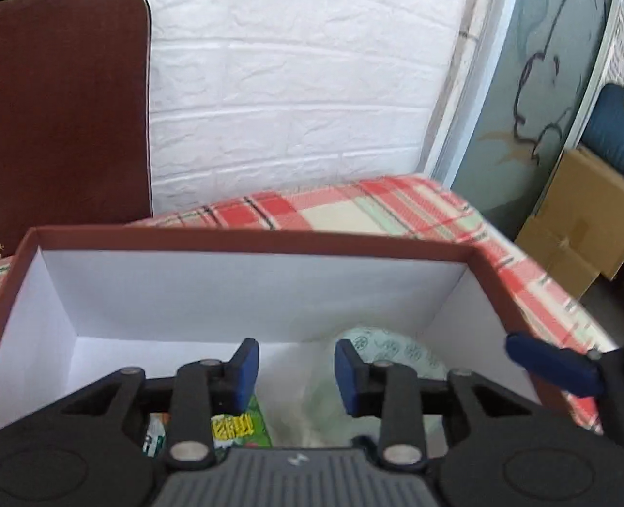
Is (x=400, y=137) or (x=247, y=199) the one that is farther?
(x=400, y=137)

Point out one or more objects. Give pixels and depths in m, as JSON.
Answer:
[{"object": "plaid tablecloth", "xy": [353, 209], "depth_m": 0.416}]

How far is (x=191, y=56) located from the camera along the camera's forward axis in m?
0.29

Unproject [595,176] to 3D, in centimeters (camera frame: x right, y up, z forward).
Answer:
(85.3, 23.4, 81.9)

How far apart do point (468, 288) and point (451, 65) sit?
0.44 meters

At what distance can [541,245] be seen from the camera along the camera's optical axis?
1.01 meters

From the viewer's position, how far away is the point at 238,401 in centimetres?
9.3

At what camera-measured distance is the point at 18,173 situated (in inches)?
8.89

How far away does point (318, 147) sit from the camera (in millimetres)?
457

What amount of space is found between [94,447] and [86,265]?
147 millimetres

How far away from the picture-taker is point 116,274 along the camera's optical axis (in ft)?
0.59

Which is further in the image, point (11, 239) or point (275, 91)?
point (275, 91)

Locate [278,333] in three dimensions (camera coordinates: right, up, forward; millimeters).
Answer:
(-22, -53, 234)

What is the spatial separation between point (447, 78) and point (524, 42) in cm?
24.5

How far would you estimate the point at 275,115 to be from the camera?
1.273ft

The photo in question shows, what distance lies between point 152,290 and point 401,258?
5.79 inches

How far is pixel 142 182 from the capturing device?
31.2 centimetres

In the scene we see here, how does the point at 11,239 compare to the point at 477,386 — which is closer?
the point at 477,386
